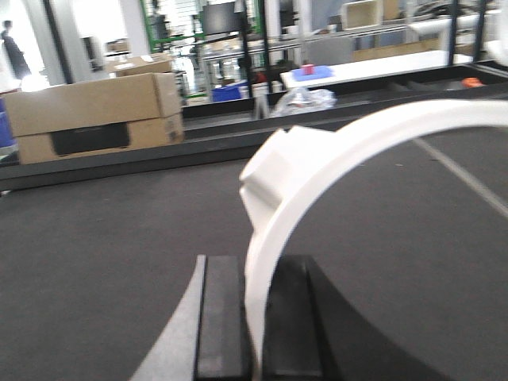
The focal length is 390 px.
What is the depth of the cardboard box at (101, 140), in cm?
115.6
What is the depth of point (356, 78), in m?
2.145
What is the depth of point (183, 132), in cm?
142.4
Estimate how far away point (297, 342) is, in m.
0.081
